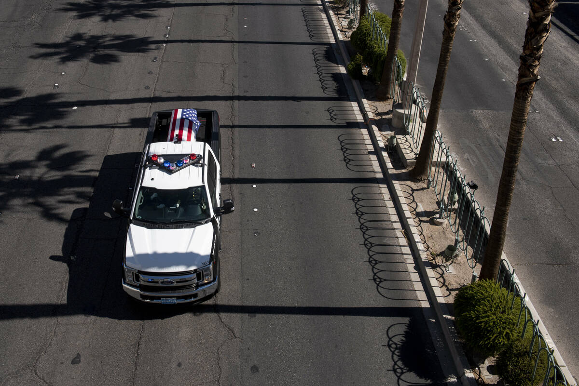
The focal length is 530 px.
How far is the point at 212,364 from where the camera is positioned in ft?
30.0

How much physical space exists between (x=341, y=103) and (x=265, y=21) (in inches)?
285

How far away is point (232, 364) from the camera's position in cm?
913

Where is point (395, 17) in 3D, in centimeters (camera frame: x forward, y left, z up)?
(1541, -309, 509)

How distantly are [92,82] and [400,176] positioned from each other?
1049cm

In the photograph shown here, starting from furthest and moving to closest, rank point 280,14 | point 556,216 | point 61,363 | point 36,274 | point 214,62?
1. point 280,14
2. point 214,62
3. point 556,216
4. point 36,274
5. point 61,363

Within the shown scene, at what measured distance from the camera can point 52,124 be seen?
1530 cm

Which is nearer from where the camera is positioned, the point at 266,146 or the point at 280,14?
the point at 266,146

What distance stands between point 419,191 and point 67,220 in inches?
328

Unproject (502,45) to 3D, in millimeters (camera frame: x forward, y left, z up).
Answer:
(20953, -8397, 5839)

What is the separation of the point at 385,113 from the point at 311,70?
3.67 m

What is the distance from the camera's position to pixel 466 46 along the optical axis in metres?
20.8

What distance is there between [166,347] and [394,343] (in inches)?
161

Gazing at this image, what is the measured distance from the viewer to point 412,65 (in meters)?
15.1

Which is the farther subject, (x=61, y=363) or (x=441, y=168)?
(x=441, y=168)

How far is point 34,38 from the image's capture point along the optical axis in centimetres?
2003

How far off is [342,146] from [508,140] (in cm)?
637

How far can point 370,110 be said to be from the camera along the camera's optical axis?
16.2 meters

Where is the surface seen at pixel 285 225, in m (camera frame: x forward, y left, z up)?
(12.03, 0.09, -0.74)

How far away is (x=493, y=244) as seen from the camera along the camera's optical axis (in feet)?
30.9

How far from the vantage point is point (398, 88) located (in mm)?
15836

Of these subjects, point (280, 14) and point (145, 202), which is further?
point (280, 14)

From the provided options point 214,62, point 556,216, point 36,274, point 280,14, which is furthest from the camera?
point 280,14
